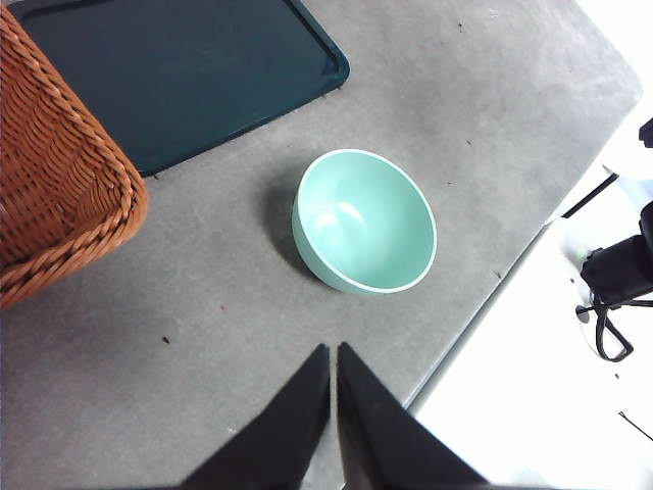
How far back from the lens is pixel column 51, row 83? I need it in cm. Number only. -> 27.5
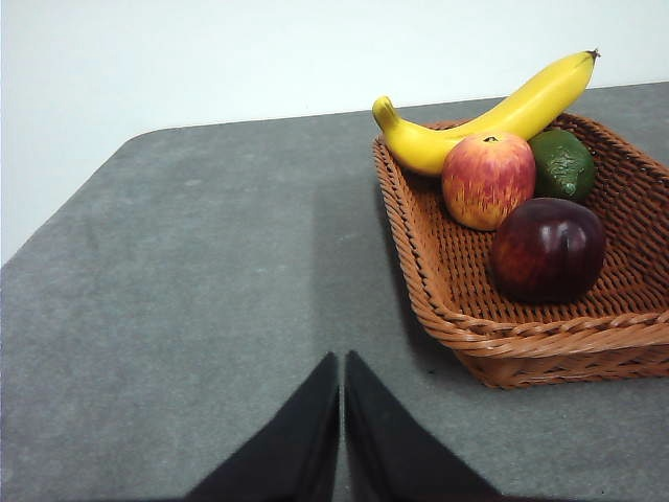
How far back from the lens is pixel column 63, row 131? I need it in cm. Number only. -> 69.9
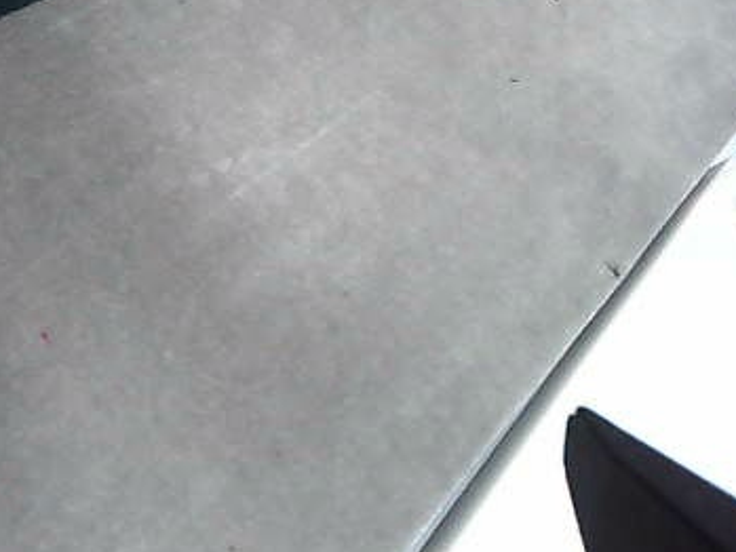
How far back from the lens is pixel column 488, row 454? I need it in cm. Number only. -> 40.8
